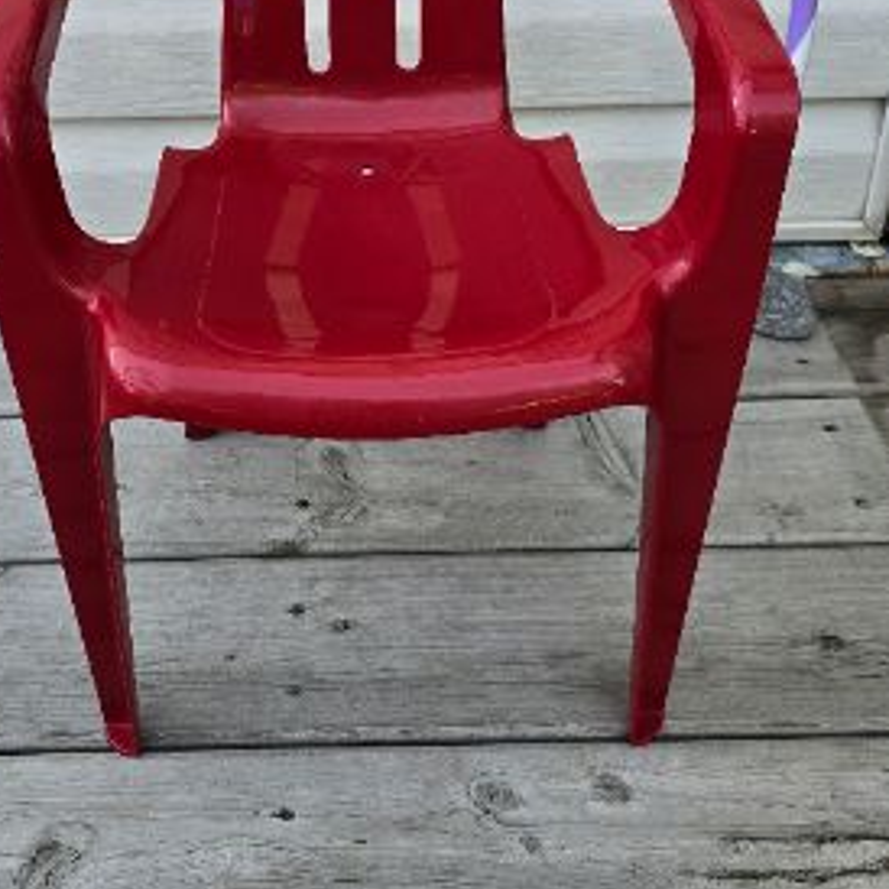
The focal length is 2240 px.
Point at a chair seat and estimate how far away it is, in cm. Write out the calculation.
Position in the image: (374, 280)
Opposite edges: (95, 293), (653, 274)
Size in the image = √((653 − 95)² + (293 − 274)²) = 558 px
Real size ≈ 27.3 cm
Depth = focal length × real size / size in the image = 2240 × 27.3 / 558 = 109.6 cm
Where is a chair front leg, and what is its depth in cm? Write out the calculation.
Position in the image: (79, 501)
Opposite edges: (43, 309), (128, 751)
Size in the image = √((128 − 43)² + (751 − 309)²) = 450 px
Real size ≈ 21.1 cm
Depth = focal length × real size / size in the image = 2240 × 21.1 / 450 = 105.0 cm
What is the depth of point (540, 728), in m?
1.16
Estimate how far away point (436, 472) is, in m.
1.34
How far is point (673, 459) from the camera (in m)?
1.05
